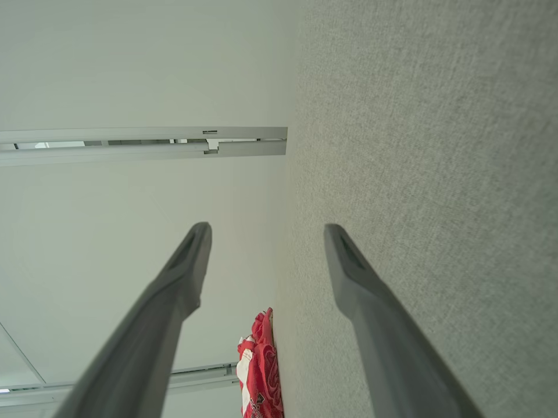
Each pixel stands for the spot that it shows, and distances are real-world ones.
The distance of pixel (56, 109) from pixel (345, 50) is about 0.69 m.
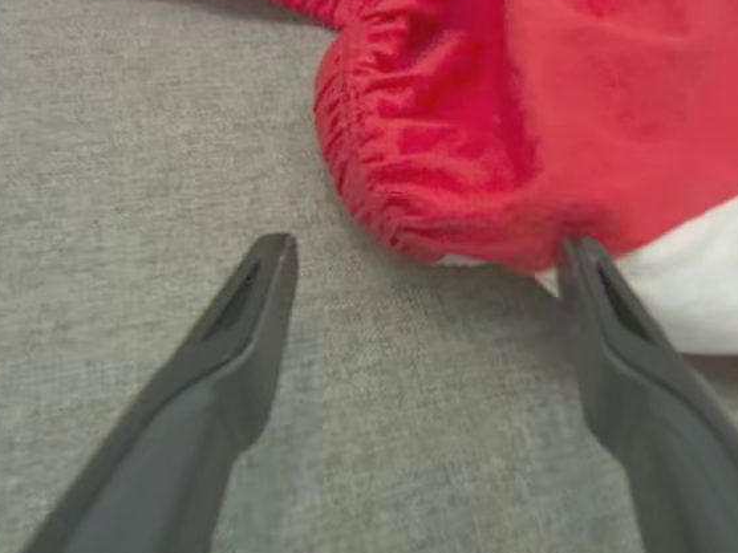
The distance of pixel (109, 240) from pixel (688, 414) is about 0.11 m.
